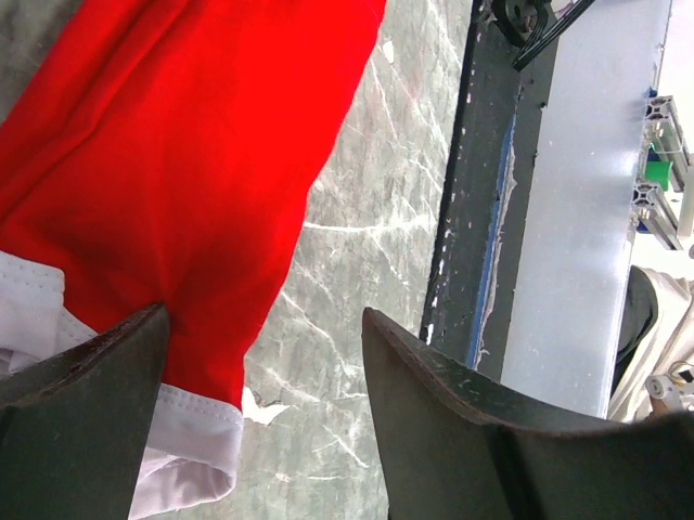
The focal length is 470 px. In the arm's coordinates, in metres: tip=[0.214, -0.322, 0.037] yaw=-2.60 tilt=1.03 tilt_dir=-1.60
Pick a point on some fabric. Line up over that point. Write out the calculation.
Fabric: pixel (131, 206)
Spot straight below the gripper: (245, 313)
Offset right in the image ≈ -0.040 m
Offset up in the image ≈ 0.034 m
Image right, in the arm's axes = (cos(yaw), sin(yaw)) = (cos(-2.60), sin(-2.60)) = (-0.857, -0.516)
Image up, in the arm's axes = (-sin(yaw), cos(yaw)) = (0.516, -0.857)
Move = offset right × image right + offset up × image up = -0.040 × (-0.857, -0.516) + 0.034 × (0.516, -0.857) = (0.052, -0.008) m
New position = tip + move = (0.214, -0.322) + (0.052, -0.008) = (0.266, -0.330) m
Length of the move = √(0.052² + (-0.008)²) = 0.053 m
Lined up to begin with (within 0.02 m)? 0.053 ≥ 0.02, so no
